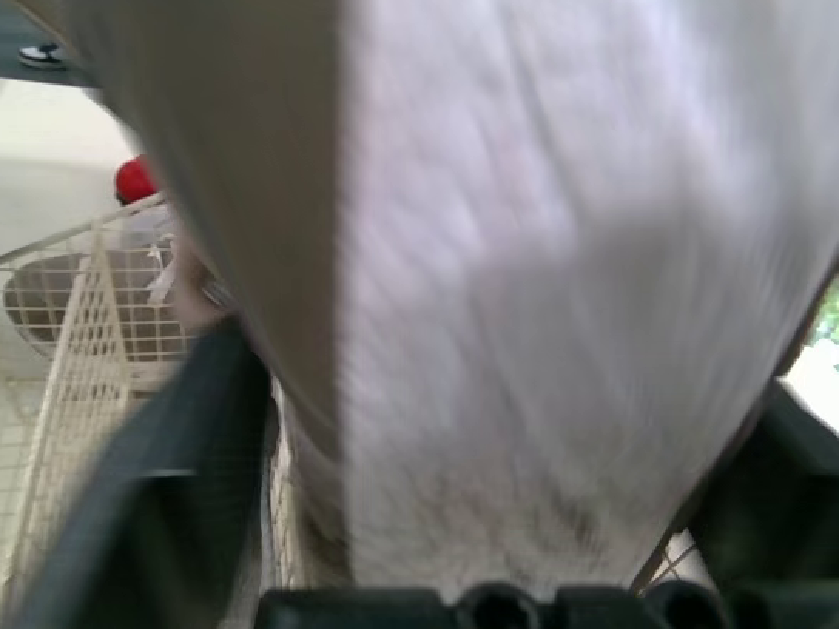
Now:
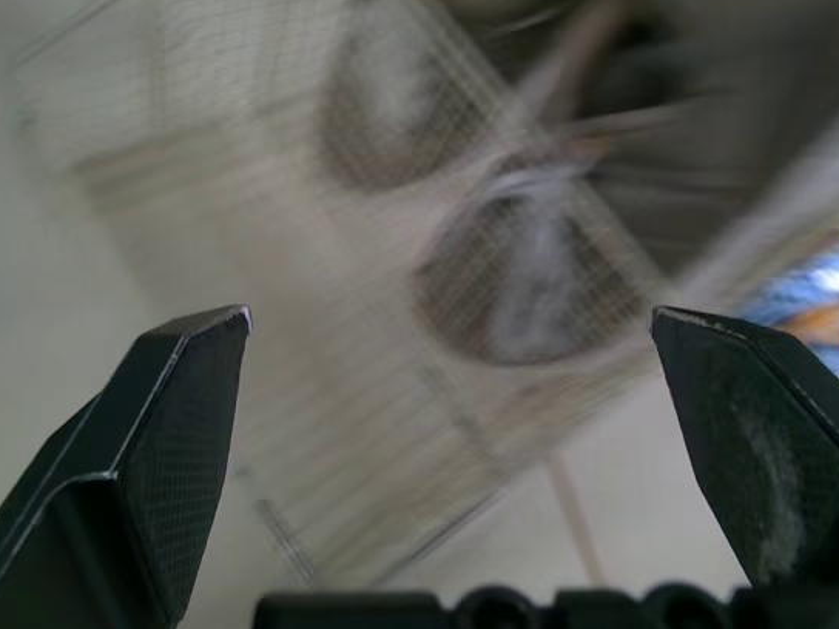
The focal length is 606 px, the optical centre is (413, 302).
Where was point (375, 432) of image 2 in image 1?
out of view
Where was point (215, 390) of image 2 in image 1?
on the gripper
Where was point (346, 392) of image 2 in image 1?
out of view
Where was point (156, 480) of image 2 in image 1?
on the gripper
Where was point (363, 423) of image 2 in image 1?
out of view
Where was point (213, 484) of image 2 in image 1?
on the gripper
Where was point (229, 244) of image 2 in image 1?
hidden
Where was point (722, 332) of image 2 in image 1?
on the gripper
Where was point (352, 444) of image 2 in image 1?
out of view
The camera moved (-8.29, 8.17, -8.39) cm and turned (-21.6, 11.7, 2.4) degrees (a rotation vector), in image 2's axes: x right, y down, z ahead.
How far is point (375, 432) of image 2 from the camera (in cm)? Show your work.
In image 1: out of view, so can't triangulate
Depth by eye ~ 33.7 cm
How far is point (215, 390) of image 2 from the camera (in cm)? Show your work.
In image 1: it moves with the camera, so can't triangulate
Depth by eye ~ 8.4 cm
